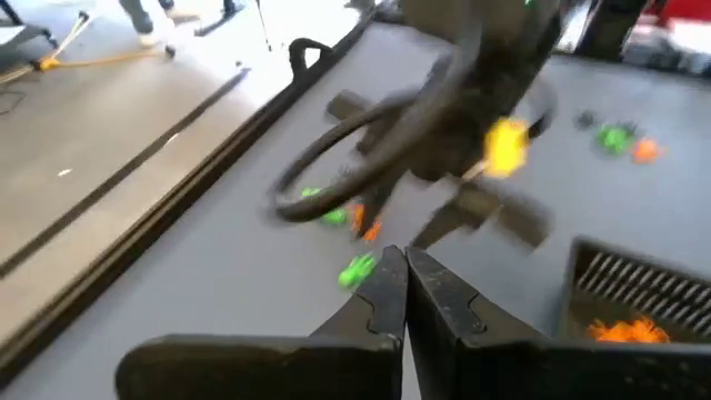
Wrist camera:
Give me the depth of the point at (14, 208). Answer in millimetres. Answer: 1582 millimetres
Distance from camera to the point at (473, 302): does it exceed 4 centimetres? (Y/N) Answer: Y
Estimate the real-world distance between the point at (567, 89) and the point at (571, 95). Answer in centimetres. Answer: 1.4 centimetres
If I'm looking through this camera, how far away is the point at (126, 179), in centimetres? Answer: 166.2 centimetres
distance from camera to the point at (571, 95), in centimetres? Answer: 48.1 centimetres
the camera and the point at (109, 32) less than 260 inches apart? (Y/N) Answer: Y
